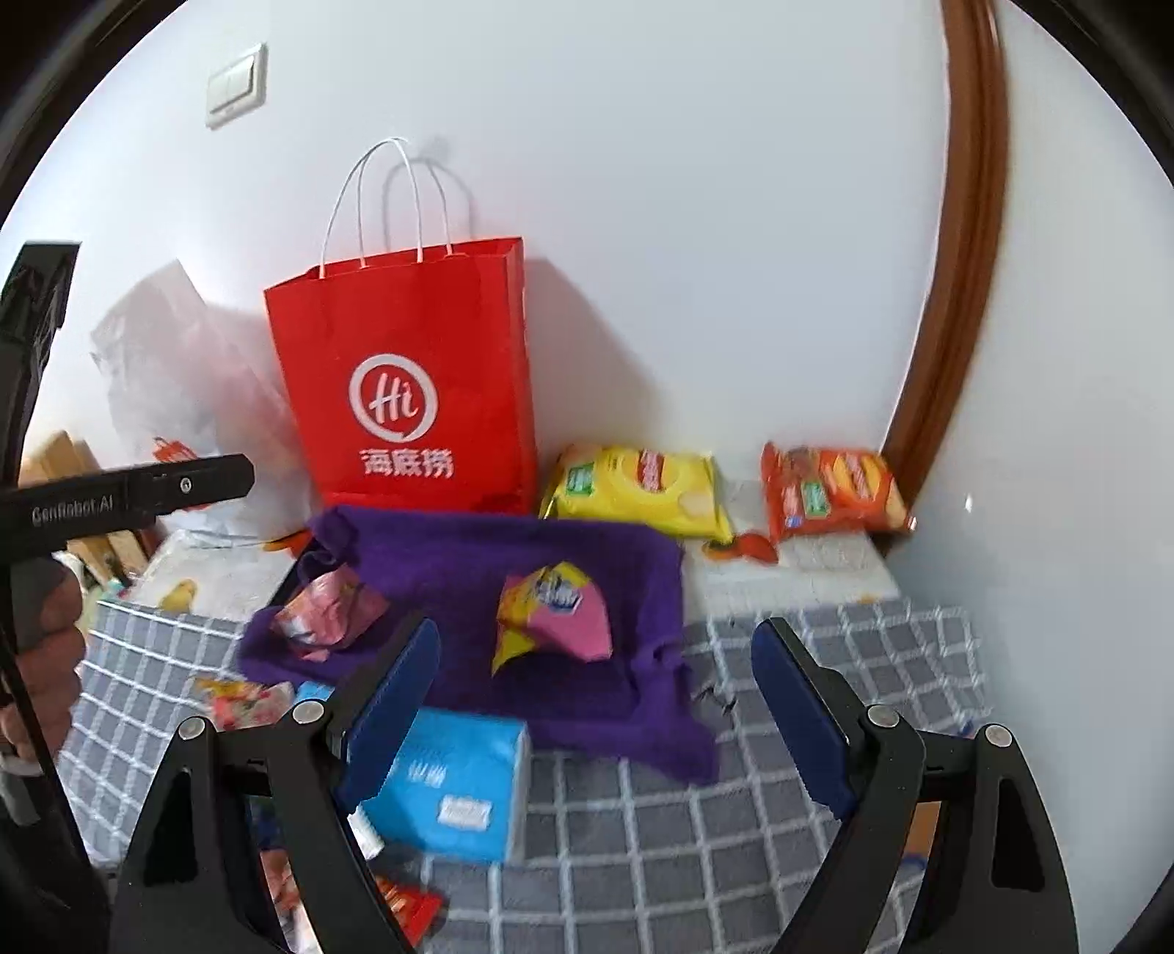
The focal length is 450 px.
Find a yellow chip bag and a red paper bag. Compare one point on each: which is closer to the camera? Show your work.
Yellow chip bag: at (639, 489), depth: about 44.9 cm
Red paper bag: at (412, 382), depth: about 34.5 cm
Compare the depths: 34.5 < 44.9
Closer to the camera: red paper bag
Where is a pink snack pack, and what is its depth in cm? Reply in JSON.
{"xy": [331, 613], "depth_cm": 29.4}
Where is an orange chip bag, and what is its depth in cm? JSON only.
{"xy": [837, 492], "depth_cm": 46.0}
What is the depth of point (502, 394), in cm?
35.0
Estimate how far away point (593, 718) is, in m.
0.286
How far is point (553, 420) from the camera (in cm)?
49.4
